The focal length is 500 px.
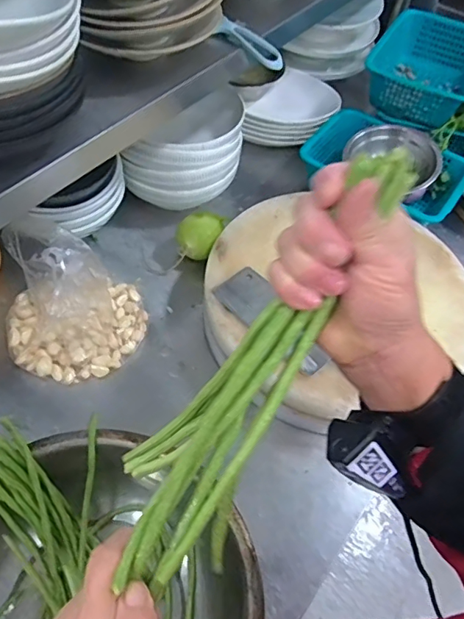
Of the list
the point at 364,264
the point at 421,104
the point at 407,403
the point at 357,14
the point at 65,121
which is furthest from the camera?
the point at 357,14

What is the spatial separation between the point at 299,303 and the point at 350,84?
1.21m

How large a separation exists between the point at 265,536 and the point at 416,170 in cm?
72.4

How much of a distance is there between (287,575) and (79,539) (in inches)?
10.32

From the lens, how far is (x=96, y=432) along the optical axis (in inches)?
22.33

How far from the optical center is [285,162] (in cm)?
110.2

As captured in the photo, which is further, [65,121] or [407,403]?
[65,121]

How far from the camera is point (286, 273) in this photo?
0.913 feet

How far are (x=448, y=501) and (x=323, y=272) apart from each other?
0.18 metres

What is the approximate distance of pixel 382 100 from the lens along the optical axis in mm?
1067

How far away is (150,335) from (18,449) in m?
0.32

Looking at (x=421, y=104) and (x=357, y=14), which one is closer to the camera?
(x=421, y=104)

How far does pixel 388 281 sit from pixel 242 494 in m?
0.48

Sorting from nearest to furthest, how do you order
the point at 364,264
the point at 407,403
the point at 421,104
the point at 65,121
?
1. the point at 364,264
2. the point at 407,403
3. the point at 65,121
4. the point at 421,104

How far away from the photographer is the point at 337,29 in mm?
1142

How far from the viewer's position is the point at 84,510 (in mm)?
572

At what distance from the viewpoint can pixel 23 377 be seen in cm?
74.6

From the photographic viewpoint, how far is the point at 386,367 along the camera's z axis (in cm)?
30.5

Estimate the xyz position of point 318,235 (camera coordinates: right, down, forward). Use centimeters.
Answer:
(4.5, -3.8, 26.3)

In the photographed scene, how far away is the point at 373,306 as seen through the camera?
0.892ft

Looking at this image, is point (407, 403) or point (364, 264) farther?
point (407, 403)

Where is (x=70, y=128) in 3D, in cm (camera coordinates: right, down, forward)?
(-19.5, -21.7, 60.0)

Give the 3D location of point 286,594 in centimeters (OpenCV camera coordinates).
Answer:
(6.7, 35.3, 60.4)
